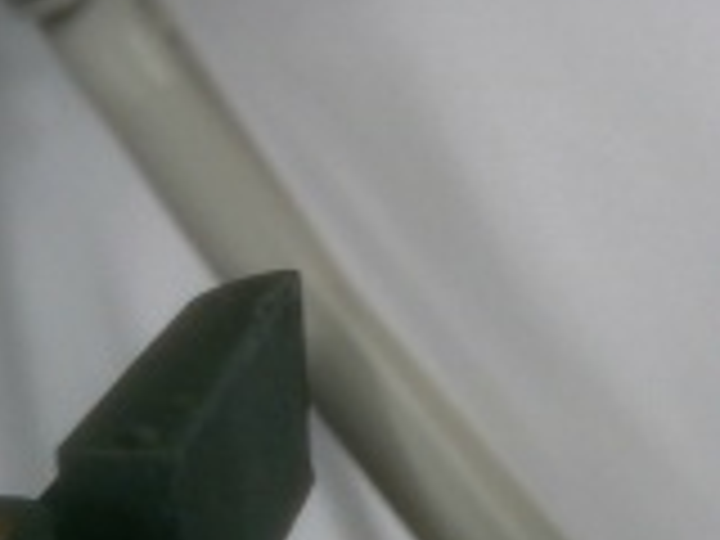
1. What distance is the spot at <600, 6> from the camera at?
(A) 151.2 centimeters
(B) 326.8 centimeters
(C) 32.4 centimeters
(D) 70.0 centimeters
C
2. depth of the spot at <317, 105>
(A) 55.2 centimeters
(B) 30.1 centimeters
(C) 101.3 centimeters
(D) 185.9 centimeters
B
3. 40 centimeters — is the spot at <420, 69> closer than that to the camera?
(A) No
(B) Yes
B
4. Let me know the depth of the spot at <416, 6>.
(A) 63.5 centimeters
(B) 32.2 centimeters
B
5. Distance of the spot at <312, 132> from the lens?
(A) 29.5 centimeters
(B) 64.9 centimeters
A
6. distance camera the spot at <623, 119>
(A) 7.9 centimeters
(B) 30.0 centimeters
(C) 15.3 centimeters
B
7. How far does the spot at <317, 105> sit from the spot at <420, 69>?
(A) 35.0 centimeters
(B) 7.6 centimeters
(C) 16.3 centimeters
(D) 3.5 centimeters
D
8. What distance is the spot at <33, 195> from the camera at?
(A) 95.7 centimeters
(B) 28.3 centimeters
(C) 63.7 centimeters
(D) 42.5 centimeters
B
